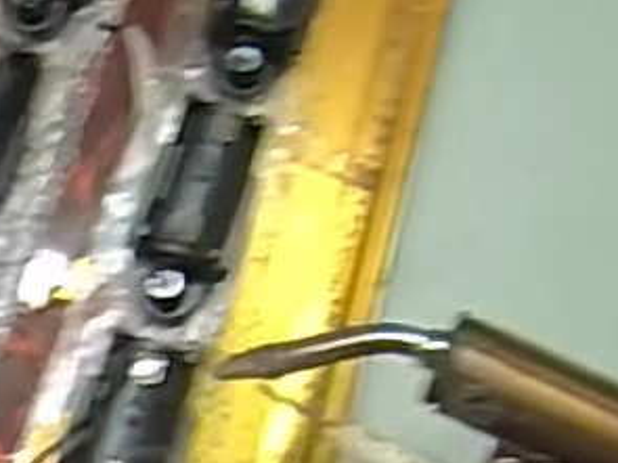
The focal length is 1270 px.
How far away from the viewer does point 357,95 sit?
0.218m

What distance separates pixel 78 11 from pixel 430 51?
6.2cm

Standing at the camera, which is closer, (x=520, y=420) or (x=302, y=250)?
(x=520, y=420)

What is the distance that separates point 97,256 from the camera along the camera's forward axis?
8.02 inches

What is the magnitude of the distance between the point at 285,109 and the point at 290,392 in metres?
0.048

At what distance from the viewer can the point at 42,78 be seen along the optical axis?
211 mm

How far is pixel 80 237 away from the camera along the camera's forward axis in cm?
20.4

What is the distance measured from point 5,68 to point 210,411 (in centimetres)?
6.7

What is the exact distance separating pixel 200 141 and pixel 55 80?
29 millimetres

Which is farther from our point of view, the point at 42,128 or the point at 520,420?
the point at 42,128

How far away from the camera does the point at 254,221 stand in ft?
0.687

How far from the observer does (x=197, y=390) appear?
20.2cm

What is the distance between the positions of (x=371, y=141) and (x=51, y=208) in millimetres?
55

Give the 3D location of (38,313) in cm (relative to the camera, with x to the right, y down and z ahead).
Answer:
(-4.3, 1.3, 20.1)

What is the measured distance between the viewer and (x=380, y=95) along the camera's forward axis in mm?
219

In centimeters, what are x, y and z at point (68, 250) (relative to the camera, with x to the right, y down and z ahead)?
(-3.9, 0.3, 20.3)

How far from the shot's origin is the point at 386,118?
219 millimetres

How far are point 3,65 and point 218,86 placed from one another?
0.120 feet

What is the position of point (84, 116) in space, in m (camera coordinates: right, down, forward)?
(-0.038, -0.019, 0.210)

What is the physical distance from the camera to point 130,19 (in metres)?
0.216
